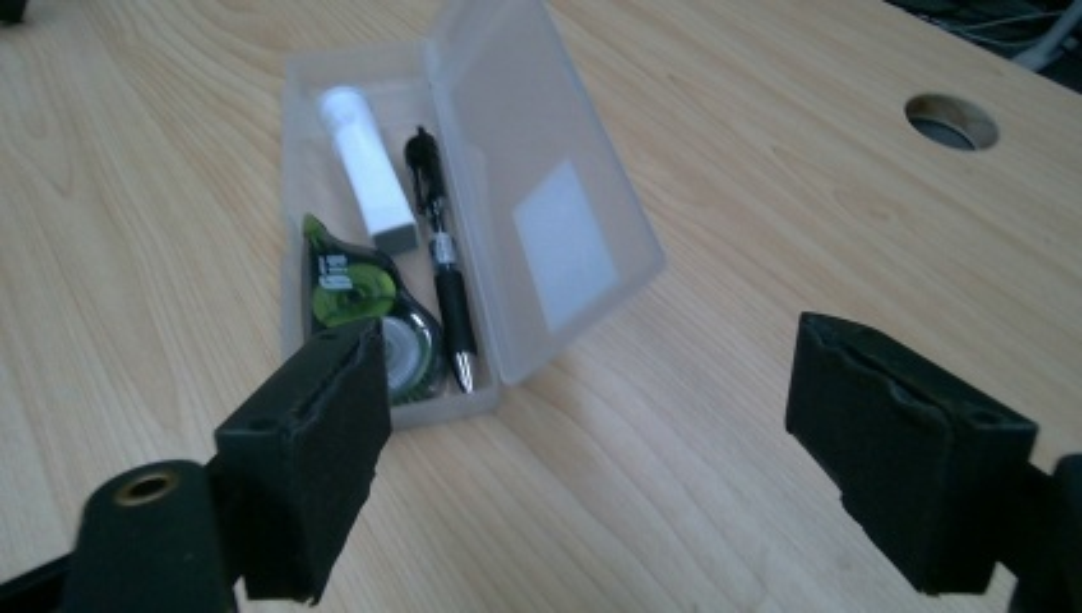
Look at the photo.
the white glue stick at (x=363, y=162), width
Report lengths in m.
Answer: 0.018 m, roughly.
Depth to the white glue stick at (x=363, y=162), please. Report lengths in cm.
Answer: I'd estimate 24.1 cm.
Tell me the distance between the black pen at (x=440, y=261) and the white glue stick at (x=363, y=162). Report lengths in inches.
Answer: Somewhere around 2.3 in.
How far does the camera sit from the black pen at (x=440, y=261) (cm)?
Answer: The black pen at (x=440, y=261) sits about 22.6 cm away.
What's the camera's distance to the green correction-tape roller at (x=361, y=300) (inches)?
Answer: It's roughly 8.3 in from the lens.
